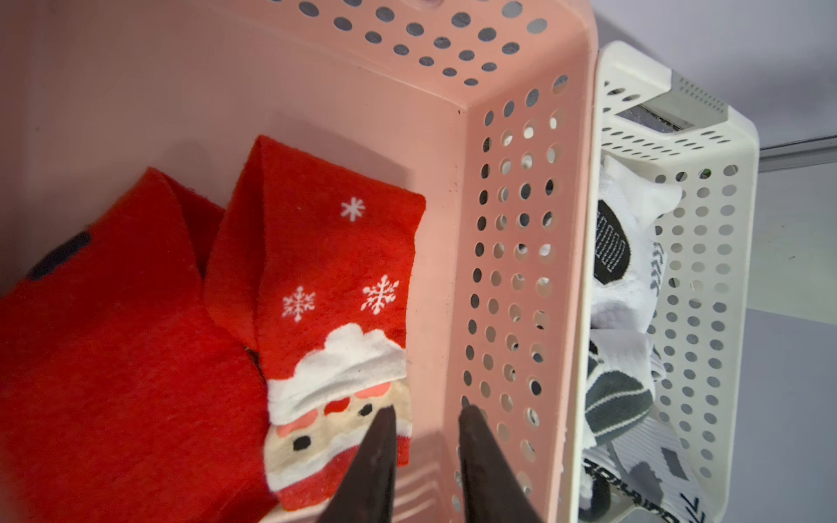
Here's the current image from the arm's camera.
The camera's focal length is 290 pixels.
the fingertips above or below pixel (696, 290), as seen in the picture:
below
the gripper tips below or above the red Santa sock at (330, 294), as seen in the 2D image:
below
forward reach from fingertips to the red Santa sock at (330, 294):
5.7 centimeters
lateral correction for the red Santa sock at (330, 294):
left
